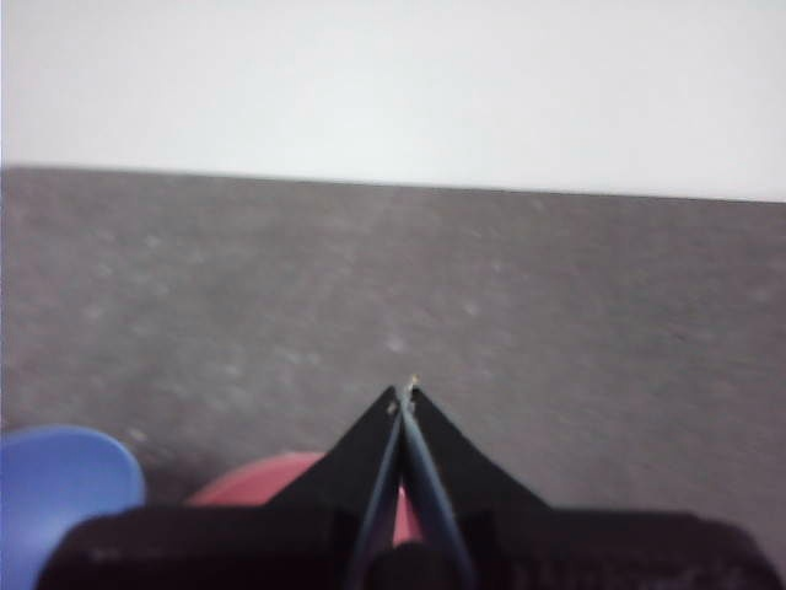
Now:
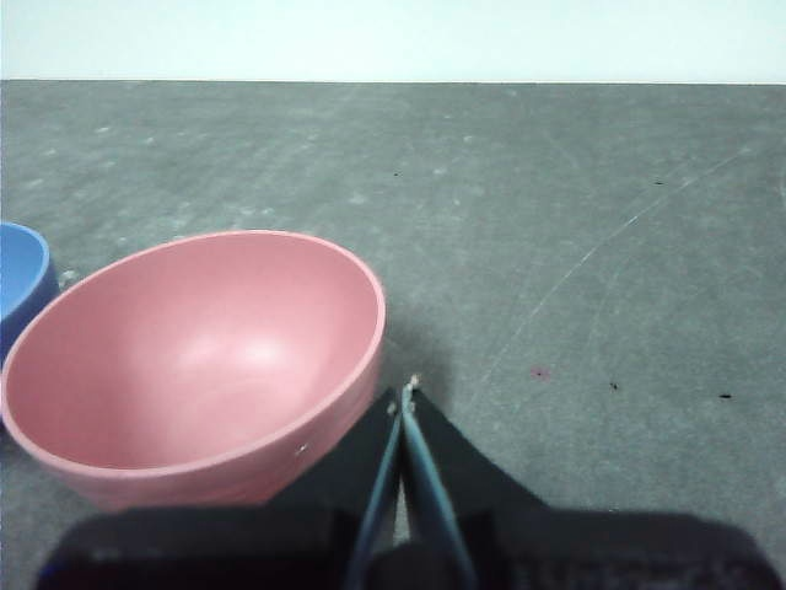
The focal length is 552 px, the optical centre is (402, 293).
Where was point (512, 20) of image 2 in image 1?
[538, 136]
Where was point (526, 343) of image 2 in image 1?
hidden
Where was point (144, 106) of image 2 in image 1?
[189, 211]
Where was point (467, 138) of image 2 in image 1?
[496, 265]
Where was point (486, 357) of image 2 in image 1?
hidden
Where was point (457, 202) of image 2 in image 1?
[488, 353]
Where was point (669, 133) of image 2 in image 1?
[690, 267]
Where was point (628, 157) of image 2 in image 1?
[650, 300]
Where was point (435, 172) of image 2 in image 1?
[467, 311]
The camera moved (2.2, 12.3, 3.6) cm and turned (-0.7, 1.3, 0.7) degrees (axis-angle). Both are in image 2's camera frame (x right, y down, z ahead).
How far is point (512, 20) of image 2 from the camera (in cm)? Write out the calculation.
Same point in image 1: (538, 136)
Lens distortion: small
Corrected for the turn = (538, 136) rotated by (0.7, -1.3, -0.7) degrees = (523, 128)
Shift in y = 128 - 20 = 108 px
Pixels from centre = 128 - 293 = -165 px
Depth = (focal length * move down - pixels from centre * move ahead) / shift = (552 * 12.3 - (-165) * 3.6) / 108 = (6789.6 - (-594)) / 108 = 7383.6 / 108 = 68.4 cm
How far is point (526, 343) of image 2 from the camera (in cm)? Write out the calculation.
Same point in image 1: hidden, so can't triangulate
Estimated depth ≈ 31.7 cm
